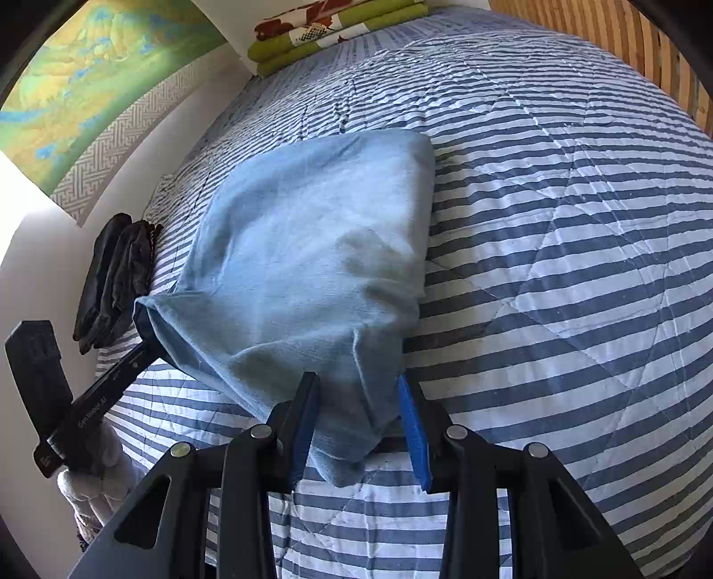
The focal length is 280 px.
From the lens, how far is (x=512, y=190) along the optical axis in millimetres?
167

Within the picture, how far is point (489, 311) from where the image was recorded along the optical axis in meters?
0.147

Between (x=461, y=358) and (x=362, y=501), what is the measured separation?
10.1 centimetres

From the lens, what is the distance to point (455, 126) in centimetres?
21.8

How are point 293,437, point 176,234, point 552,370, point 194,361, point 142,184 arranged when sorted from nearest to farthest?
point 293,437 < point 552,370 < point 194,361 < point 176,234 < point 142,184

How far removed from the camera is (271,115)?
46.8cm

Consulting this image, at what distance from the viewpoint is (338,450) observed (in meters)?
0.116

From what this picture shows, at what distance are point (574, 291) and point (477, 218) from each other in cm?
8.4

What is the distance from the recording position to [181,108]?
669 mm

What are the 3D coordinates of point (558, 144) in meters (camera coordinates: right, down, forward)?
(0.177, -0.143, 0.160)

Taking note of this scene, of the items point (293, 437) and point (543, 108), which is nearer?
point (293, 437)

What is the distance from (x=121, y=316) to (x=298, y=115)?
469 mm

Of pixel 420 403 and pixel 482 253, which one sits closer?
pixel 420 403

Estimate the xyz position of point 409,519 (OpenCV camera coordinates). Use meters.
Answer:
(0.028, 0.115, 0.114)

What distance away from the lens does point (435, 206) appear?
7.56 inches

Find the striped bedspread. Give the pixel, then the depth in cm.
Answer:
(557, 232), 14.0 cm

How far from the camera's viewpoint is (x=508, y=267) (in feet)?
0.495

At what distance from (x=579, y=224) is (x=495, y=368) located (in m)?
0.116
